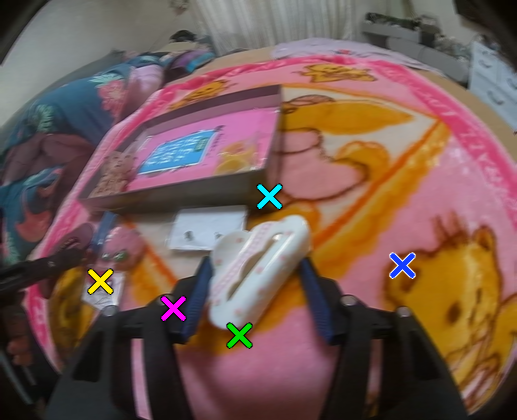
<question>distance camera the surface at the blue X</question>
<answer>10 centimeters</answer>
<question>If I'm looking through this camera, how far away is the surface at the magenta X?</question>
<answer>7 centimeters</answer>
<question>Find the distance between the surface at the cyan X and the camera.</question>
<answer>15 centimeters</answer>
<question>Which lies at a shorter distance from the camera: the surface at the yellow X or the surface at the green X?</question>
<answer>The surface at the green X</answer>
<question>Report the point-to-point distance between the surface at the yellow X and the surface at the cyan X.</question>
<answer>17 centimeters</answer>
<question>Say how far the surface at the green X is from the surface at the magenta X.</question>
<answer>5 centimeters</answer>
